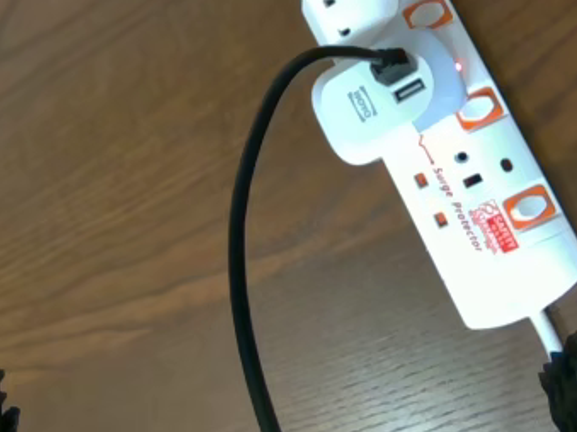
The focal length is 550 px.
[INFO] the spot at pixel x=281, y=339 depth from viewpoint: 34.8 cm.
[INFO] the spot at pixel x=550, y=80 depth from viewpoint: 28.4 cm.
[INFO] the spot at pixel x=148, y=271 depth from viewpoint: 37.7 cm.
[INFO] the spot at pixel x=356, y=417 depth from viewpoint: 33.6 cm.
